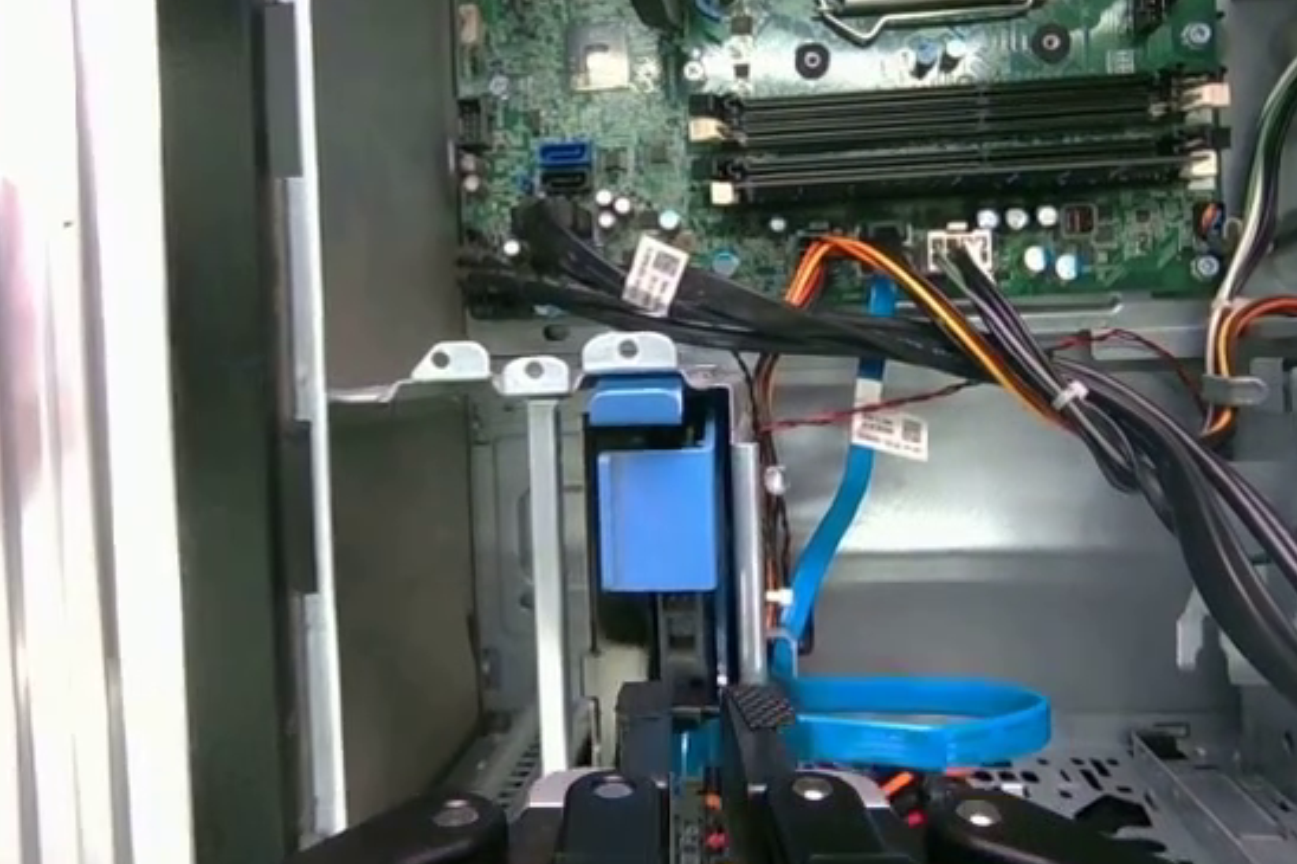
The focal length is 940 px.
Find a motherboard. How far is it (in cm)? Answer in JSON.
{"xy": [768, 17], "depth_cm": 31.0}
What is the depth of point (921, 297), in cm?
25.7
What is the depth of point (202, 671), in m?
0.168
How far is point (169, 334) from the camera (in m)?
0.168
